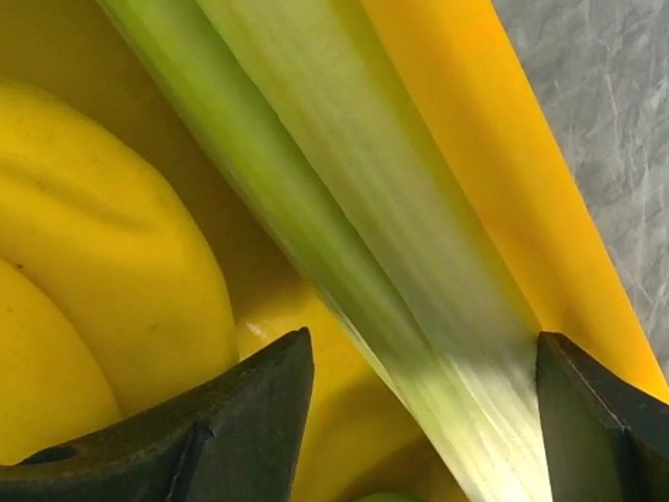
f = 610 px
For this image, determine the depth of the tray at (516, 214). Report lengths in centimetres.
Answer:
11.3
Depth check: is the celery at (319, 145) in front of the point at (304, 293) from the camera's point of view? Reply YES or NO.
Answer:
YES
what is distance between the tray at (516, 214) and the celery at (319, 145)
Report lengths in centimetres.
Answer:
3.9
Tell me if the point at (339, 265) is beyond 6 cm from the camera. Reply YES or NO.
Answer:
YES
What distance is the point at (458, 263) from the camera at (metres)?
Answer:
0.120
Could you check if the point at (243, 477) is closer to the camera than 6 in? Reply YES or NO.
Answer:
YES
